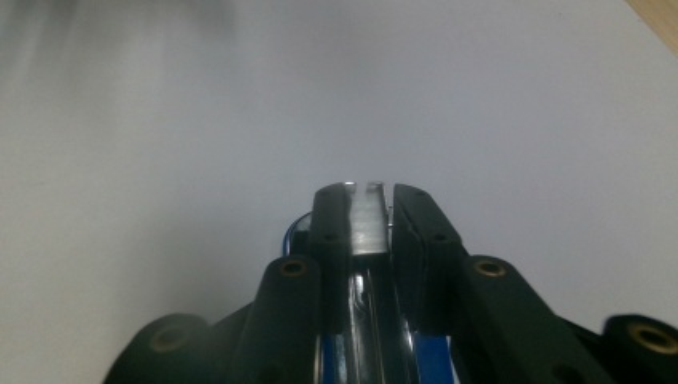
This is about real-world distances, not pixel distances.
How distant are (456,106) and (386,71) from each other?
0.046m

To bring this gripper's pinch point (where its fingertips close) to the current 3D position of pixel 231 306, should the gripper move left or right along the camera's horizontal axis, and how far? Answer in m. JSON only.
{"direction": "left", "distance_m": 0.049}

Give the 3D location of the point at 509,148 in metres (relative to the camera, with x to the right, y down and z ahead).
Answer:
(0.088, -0.023, 0.178)

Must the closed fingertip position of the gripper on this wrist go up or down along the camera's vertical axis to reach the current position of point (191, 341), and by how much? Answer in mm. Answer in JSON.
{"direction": "down", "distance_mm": 17}

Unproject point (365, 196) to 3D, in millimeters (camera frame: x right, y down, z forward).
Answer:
(8, 1, 99)

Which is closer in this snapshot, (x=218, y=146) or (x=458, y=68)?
(x=218, y=146)

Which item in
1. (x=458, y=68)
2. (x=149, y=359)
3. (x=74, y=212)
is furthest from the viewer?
(x=458, y=68)

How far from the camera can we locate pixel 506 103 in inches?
7.67

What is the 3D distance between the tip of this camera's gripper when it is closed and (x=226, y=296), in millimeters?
64

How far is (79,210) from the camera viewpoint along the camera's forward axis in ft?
0.490

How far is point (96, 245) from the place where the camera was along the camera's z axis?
14.2cm

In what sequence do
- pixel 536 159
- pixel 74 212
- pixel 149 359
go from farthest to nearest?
pixel 536 159
pixel 74 212
pixel 149 359

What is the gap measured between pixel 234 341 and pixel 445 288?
44mm

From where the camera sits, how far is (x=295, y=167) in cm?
16.6

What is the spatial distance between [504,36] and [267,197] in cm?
19.1

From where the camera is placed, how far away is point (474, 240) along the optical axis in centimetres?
15.0

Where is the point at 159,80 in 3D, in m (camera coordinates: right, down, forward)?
(-0.100, -0.062, 0.192)

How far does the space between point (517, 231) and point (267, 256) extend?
109 mm

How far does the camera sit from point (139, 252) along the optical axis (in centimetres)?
14.1

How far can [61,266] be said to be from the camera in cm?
13.6

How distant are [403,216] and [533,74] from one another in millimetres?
178

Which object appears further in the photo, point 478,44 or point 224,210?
point 478,44

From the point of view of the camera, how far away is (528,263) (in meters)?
0.145

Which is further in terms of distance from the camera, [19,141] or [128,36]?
[128,36]

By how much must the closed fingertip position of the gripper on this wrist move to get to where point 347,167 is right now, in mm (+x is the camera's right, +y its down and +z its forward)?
(-4, -21, 55)

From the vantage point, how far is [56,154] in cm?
16.4

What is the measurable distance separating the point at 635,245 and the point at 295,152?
0.159 meters
